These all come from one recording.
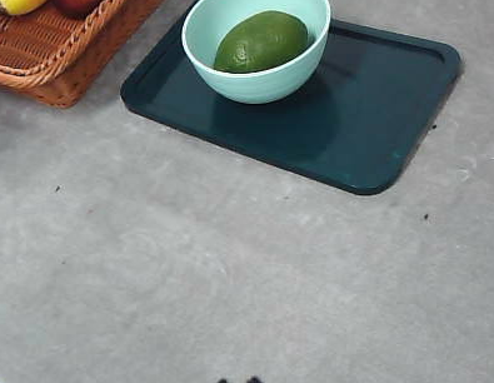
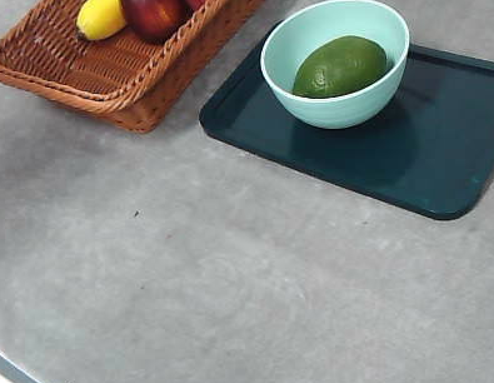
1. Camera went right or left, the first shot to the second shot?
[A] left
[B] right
A
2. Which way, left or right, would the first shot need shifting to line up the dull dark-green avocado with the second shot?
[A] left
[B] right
B
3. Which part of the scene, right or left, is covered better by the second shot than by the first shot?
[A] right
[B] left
B
